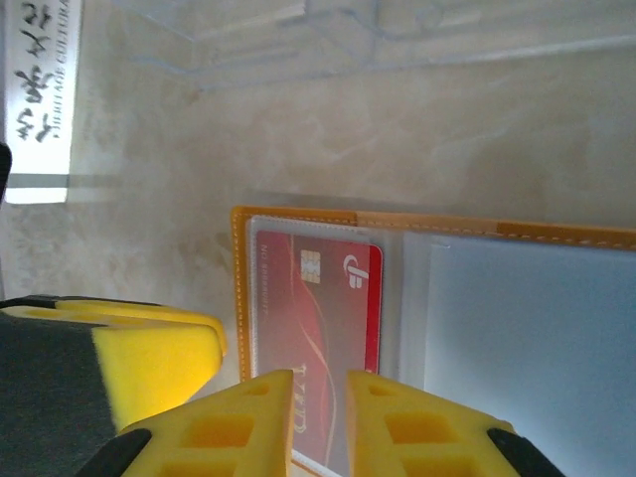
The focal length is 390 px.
Q1. Depth-wise, pixel (106, 333) or pixel (355, 72): which comes first?
A1. pixel (106, 333)

Q2. From where the camera is, is pixel (403, 150) the more distant one compared to pixel (237, 413)? (Y/N)
A2. Y

Q3. What is the depth value of pixel (410, 268)? Roughly is fine.
A3. 11 cm

Q4. How far is pixel (590, 89) from me, looking through this camera? Roughly is fine.
A4. 9 cm

